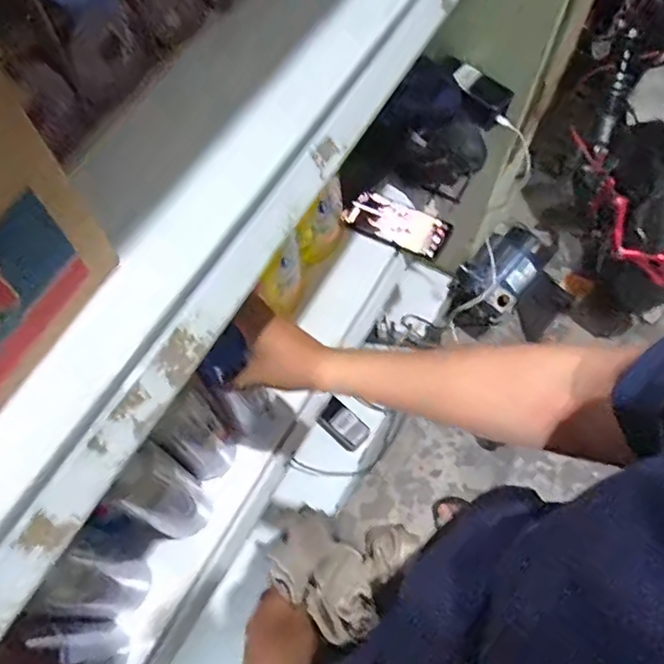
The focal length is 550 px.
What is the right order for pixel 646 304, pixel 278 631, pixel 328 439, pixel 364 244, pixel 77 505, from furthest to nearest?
pixel 646 304
pixel 328 439
pixel 364 244
pixel 278 631
pixel 77 505

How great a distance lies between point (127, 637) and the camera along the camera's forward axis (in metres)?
0.578

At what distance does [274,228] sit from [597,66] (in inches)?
52.95

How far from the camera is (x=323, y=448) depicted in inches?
45.62

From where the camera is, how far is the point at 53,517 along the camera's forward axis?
0.267m

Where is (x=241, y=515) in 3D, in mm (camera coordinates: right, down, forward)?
(-110, 224, 673)

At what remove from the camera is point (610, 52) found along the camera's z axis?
121.7cm

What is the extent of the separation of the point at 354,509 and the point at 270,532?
0.215 m

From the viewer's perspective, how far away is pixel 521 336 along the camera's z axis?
1.449 metres

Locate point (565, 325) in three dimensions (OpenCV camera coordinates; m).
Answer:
(0.608, -0.017, 1.441)

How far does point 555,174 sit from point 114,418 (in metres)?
1.653

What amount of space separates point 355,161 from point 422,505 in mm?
784

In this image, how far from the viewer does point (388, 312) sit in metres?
1.385

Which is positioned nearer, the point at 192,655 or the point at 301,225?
the point at 301,225

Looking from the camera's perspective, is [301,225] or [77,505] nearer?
[77,505]

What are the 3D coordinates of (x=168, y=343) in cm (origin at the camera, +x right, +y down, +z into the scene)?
(-8.9, 0.6, 30.0)

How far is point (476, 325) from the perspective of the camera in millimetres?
1434

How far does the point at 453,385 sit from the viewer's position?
40.8 cm

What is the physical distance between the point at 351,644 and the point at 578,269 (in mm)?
1329

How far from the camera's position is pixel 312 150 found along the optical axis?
357 millimetres

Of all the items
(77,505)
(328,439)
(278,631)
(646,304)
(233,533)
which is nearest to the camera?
(77,505)

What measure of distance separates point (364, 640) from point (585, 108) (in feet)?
4.899

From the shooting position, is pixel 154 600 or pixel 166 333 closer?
pixel 166 333
